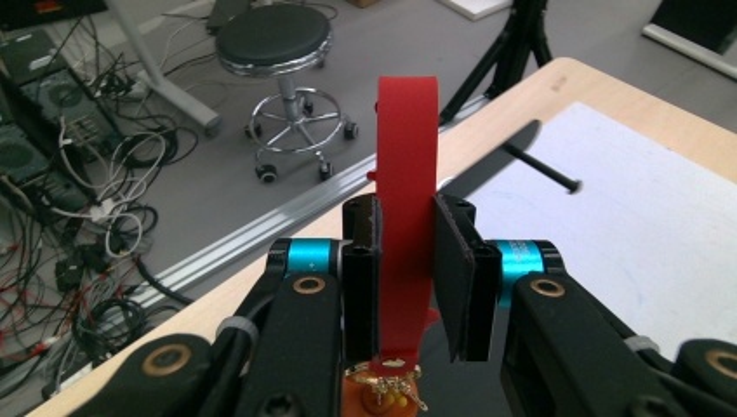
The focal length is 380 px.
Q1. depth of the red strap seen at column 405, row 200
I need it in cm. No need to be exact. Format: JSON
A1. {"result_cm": 10}

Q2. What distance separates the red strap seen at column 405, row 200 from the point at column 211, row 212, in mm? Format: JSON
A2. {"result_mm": 1233}

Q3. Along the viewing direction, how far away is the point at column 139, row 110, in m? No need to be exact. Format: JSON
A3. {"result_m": 1.51}

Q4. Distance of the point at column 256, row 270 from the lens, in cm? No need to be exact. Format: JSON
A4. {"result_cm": 40}

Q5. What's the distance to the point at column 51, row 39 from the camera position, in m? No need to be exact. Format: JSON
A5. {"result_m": 1.21}

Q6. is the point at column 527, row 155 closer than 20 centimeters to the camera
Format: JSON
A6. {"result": false}

